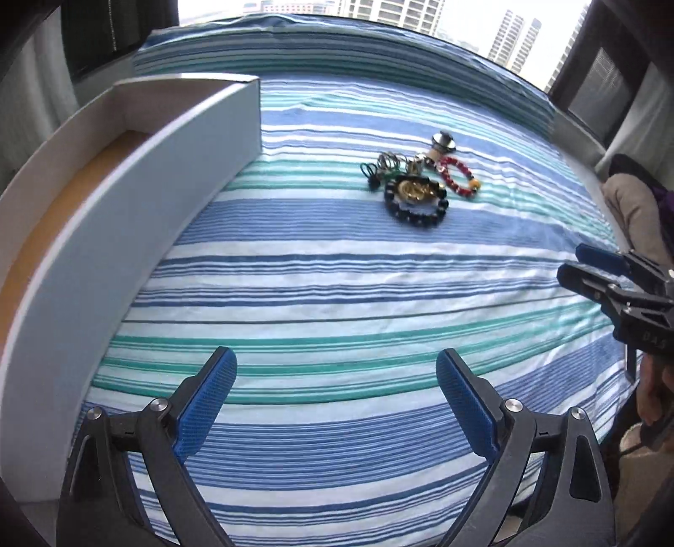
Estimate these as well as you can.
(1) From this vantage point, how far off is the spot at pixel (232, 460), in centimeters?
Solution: 13.7 centimeters
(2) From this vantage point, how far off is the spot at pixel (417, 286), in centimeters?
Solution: 21.9 centimeters
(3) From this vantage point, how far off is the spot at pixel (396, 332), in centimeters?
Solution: 19.8 centimeters
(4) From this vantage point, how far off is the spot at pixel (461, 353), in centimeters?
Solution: 19.5 centimeters
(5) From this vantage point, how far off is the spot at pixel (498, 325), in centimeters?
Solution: 21.2 centimeters
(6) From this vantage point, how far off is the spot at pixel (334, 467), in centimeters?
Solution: 14.5 centimeters
